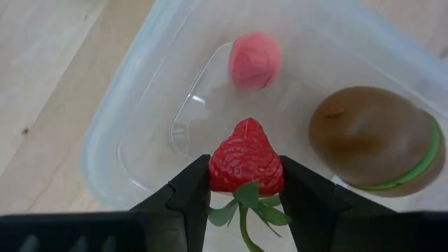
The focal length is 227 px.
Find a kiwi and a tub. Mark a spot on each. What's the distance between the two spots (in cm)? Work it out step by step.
Kiwi: at (367, 136), depth ~ 10.0 cm
Tub: at (126, 120), depth ~ 14.3 cm
Offset in the image plane ~ 12.7 cm
Depth offset = 14.3 - 10.0 = 4.3 cm
Total distance = sqrt(offset in the image plane**2 + depth offset**2) = sqrt(12.7**2 + 4.3**2) = 13.4 cm
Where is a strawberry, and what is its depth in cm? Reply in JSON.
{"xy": [246, 166], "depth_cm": 8.8}
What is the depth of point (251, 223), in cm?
15.2
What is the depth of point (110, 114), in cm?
14.3
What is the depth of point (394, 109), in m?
0.098
